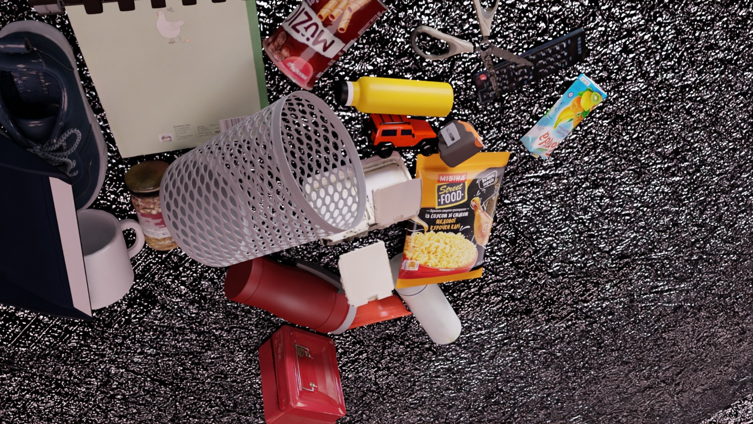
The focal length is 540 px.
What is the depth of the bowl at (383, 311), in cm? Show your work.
Edges: (347, 328), (411, 313)
Actual size parallel to the image plane ≈ 11.2 cm
Size in the image = √((411 − 347)² + (328 − 313)²) = 66 px
Distance from the camera = focal length × actual size / size in the image = 540 × 11.2 / 66 = 91.6 cm
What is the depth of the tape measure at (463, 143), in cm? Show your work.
Edges: (440, 158), (478, 134)
Actual size parallel to the image plane ≈ 6.1 cm
Size in the image = √((478 − 440)² + (158 − 134)²) = 45 px
Distance from the camera = focal length × actual size / size in the image = 540 × 6.1 / 45 = 73.2 cm
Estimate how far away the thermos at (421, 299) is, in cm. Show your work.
Edges: (394, 257), (455, 340)
Actual size parallel to the image plane ≈ 18.3 cm
Size in the image = √((455 − 394)² + (340 − 257)²) = 103 px
Distance from the camera = focal length × actual size / size in the image = 540 × 18.3 / 103 = 95.9 cm
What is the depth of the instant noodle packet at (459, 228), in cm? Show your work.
Edges: (509, 153), (397, 287)
Actual size parallel to the image plane ≈ 26.8 cm
Size in the image = √((509 − 397)² + (287 − 153)²) = 175 px
Distance from the camera = focal length × actual size / size in the image = 540 × 26.8 / 175 = 82.7 cm
